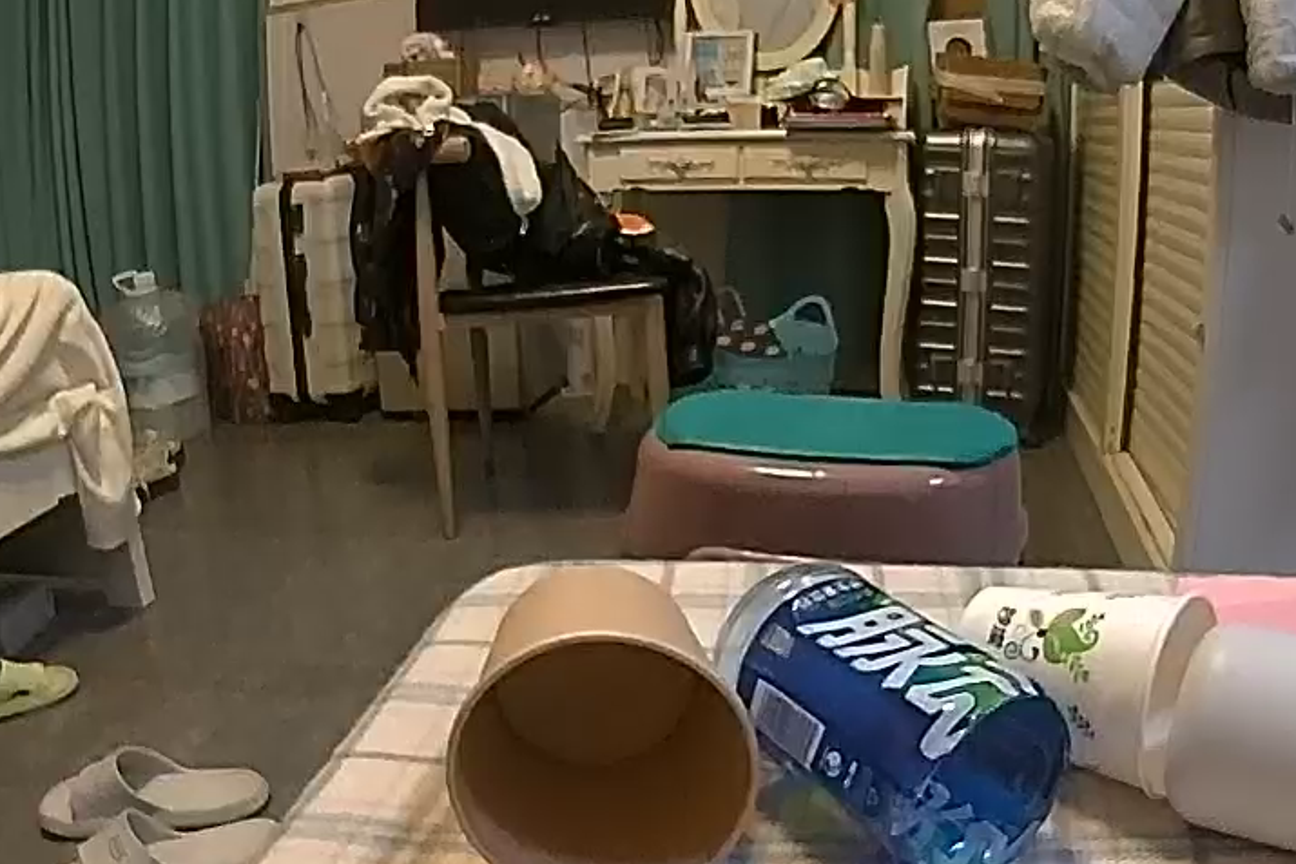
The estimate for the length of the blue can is 12.3 centimetres.
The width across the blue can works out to 6.2 centimetres.
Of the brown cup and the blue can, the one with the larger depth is the brown cup.
